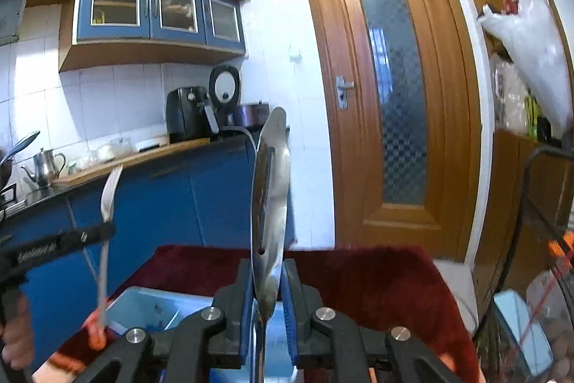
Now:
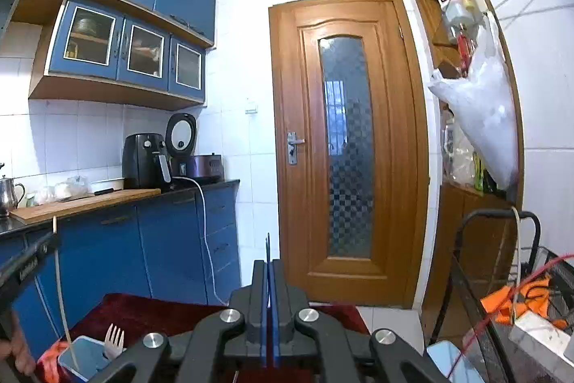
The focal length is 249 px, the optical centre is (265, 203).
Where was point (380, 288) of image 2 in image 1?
[434, 239]
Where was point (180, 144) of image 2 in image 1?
[225, 96]
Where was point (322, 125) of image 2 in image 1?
[370, 68]
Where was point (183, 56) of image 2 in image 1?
[216, 10]
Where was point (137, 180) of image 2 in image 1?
[184, 133]
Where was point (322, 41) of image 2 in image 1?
out of view
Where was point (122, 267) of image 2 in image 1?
[174, 220]
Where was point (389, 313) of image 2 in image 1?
[442, 266]
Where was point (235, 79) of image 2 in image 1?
[275, 27]
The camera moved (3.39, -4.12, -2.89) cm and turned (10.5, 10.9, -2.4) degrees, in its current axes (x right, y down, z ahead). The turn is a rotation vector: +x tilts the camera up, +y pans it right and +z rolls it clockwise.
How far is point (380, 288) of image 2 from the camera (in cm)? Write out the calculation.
Match in image 1: (434, 239)
Lens distortion: too large to triangulate
Depth by eye ≈ 131.3 cm
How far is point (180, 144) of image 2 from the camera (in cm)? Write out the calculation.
Match in image 1: (225, 96)
Lens distortion: too large to triangulate
Depth by eye ≈ 150.7 cm
